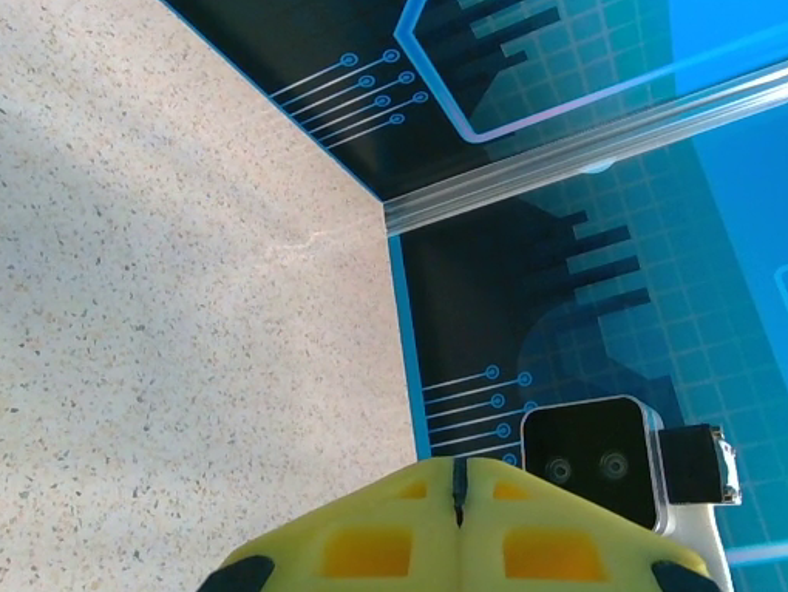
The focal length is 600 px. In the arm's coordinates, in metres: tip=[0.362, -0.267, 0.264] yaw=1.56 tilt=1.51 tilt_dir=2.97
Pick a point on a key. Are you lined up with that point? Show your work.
Key: at (458, 487)
Where the gripper would land if lowered straight down: left of the picture
Gap right in the picture: about -0.013 m (as if seen from straight overhead; perspective puts the point's pixel right of the landing spot)
Gap up in the picture: about -0.008 m
Picture right, in the arm's axes = (cos(yaw), sin(yaw)) = (cos(1.56), sin(1.56)) = (0.011, 1.000)
Picture up, in the arm's axes = (-sin(yaw), cos(yaw)) = (-1.000, 0.011)
Move = gap right * picture right + gap up * picture up = -0.013 * (0.011, 1.000) + (-0.008) * (-1.000, 0.011) = (0.008, -0.013) m
Goal = tip + move = (0.362, -0.267) + (0.008, -0.013) = (0.370, -0.280) m
Distance to move = sqrt(0.008^2 + (-0.013)^2) = 0.015 m
Lined up (within 0.02 m)? 0.015 < 0.02, so yes
